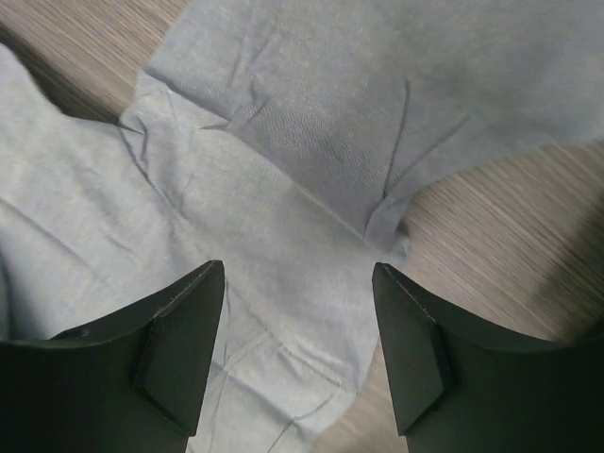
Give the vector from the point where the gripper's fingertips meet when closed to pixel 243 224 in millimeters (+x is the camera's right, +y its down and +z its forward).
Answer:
(-32, -19, 65)

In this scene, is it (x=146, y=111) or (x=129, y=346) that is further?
(x=146, y=111)

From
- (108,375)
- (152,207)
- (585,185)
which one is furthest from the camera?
(152,207)

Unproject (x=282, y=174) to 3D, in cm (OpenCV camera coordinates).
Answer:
(-1.1, -2.8, 20.1)

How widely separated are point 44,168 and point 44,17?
84 mm

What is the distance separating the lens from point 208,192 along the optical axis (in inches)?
8.34

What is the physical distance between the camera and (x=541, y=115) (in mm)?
171

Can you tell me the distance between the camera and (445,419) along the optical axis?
7.5 centimetres

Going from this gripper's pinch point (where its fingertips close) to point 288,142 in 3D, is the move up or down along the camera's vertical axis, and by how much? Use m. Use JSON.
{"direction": "up", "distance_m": 0.062}

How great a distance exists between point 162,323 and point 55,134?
0.191m

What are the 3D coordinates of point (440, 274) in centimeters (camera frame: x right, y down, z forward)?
(7.5, 2.6, 20.3)

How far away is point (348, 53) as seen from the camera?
0.178 metres

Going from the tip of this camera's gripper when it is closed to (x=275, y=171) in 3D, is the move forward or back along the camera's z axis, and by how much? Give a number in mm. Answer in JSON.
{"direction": "forward", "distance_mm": 52}

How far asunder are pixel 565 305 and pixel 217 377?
0.211 m

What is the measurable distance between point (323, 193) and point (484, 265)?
9.5 cm

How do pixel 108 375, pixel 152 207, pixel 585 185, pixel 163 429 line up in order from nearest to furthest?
pixel 108 375 → pixel 163 429 → pixel 585 185 → pixel 152 207

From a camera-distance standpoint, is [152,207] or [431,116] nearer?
[431,116]

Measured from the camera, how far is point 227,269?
0.224 metres

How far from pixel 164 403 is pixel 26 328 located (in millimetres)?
234

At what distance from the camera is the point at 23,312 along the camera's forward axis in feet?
0.830

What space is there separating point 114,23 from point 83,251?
0.456ft

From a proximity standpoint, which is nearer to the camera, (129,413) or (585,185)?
(129,413)

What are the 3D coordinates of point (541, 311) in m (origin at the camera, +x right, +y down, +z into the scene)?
(0.130, 0.047, 0.199)

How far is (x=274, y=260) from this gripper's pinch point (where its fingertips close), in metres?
0.069

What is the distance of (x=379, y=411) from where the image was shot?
0.776ft

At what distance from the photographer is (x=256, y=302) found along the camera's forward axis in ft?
0.739

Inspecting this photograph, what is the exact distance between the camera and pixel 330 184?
0.198m
